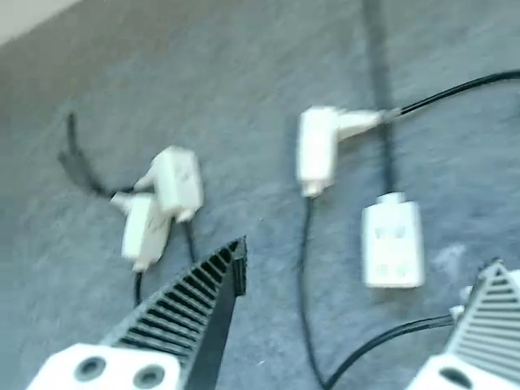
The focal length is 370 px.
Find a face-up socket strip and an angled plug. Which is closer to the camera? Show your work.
Face-up socket strip: at (392, 244), depth ≈ 23.0 cm
Angled plug: at (321, 142), depth ≈ 25.9 cm
Depths: 23.0 < 25.9
Closer: face-up socket strip
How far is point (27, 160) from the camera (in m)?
0.472
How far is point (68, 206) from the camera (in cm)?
40.8
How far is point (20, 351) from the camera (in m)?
0.372
